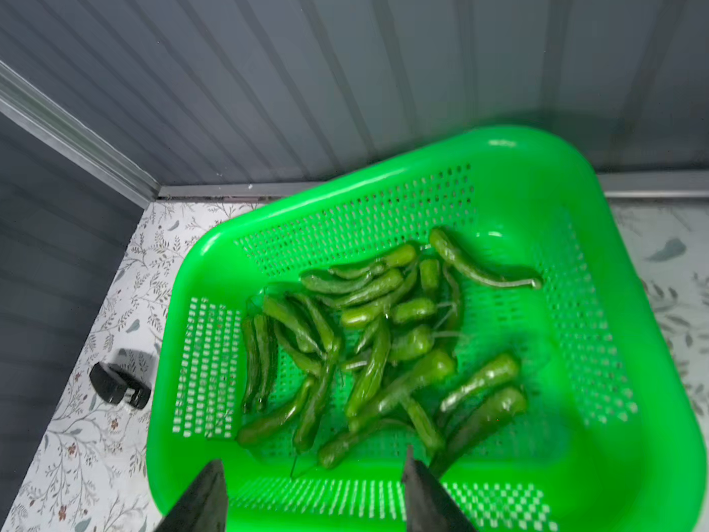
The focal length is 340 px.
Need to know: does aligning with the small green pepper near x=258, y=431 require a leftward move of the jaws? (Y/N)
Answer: Y.
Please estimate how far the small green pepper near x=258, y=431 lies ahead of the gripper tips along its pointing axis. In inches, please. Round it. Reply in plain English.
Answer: The forward offset of the small green pepper near x=258, y=431 from the gripper's fingertips along the tool axis is 7 in.
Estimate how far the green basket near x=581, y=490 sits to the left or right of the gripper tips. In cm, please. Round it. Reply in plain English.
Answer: The lateral move that lines the hand up with the green basket near x=581, y=490 is 16 cm to the right.
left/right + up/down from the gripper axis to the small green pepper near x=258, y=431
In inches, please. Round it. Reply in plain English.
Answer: In the tool frame, pointing the fingers straight at the small green pepper near x=258, y=431 calls for a shift of 3 in to the left and 8 in down.
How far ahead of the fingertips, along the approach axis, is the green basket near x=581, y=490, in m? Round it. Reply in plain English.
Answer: The green basket near x=581, y=490 lies ahead of the gripper tips, along the gripper axis, by 0.07 m.
